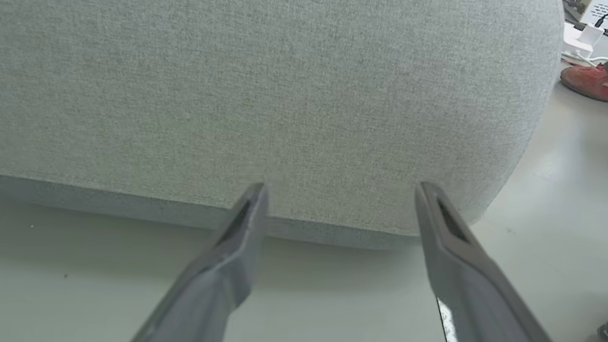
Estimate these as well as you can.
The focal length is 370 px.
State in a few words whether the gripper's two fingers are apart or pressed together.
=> Apart
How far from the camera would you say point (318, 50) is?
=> 22.8 cm
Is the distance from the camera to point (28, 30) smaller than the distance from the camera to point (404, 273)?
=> Yes
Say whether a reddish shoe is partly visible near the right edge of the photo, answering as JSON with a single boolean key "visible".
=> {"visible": true}
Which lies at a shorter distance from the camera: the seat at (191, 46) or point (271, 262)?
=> The seat at (191, 46)
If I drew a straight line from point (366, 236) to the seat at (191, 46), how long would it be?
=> 21.8 cm
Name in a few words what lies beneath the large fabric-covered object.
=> A smooth, pale grey floor
